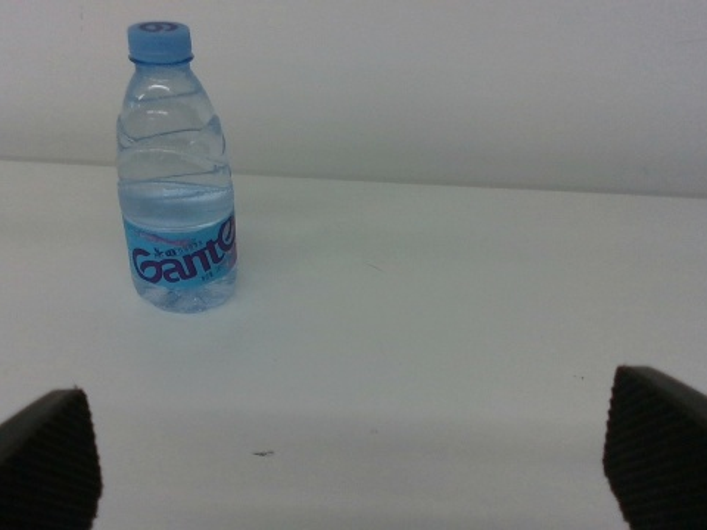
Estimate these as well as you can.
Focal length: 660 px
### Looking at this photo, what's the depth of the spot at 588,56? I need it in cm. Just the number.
60.2

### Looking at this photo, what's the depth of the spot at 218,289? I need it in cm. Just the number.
39.9

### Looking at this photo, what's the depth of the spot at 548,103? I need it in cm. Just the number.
62.3

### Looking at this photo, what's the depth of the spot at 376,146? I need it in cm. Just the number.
63.7

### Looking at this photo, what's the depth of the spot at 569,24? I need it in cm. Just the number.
58.6

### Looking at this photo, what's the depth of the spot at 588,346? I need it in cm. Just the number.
41.7

